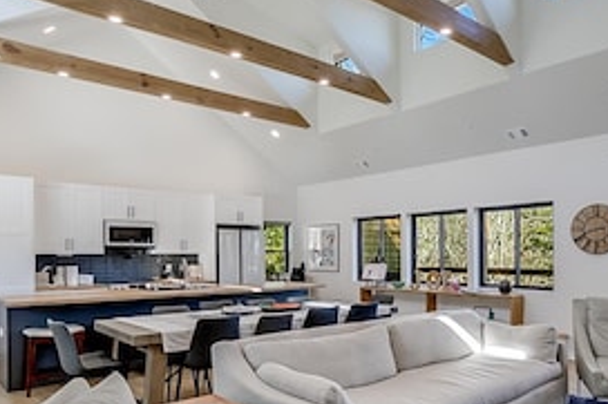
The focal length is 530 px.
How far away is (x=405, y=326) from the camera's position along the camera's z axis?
3.83m

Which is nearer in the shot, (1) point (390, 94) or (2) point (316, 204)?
(1) point (390, 94)

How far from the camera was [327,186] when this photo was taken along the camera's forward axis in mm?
9419

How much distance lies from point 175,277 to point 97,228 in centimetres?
142

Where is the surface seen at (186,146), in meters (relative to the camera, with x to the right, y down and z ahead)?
(-1.83, -0.84, 8.94)

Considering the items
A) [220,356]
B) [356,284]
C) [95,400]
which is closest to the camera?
[95,400]

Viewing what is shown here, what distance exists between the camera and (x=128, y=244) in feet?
26.0

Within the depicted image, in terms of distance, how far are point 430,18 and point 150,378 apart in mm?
3677

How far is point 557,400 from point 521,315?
2.51 m

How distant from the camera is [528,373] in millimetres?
3477

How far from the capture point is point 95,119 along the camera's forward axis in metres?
8.08

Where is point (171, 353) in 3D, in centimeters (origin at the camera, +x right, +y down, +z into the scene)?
(-101, 122, 418)

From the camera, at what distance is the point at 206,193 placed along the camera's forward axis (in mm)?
8977

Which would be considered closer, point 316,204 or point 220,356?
point 220,356

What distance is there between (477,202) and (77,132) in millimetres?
5654

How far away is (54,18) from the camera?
6712 millimetres

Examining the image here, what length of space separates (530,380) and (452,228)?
4.02 meters

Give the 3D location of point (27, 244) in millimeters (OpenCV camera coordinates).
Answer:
(-3379, 588, 6935)

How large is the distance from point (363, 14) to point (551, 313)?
163 inches

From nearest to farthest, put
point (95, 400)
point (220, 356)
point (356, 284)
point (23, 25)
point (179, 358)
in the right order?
point (95, 400) < point (220, 356) < point (179, 358) < point (23, 25) < point (356, 284)

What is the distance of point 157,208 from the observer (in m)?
8.29

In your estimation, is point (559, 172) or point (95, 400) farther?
point (559, 172)

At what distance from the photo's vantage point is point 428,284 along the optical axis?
746 centimetres
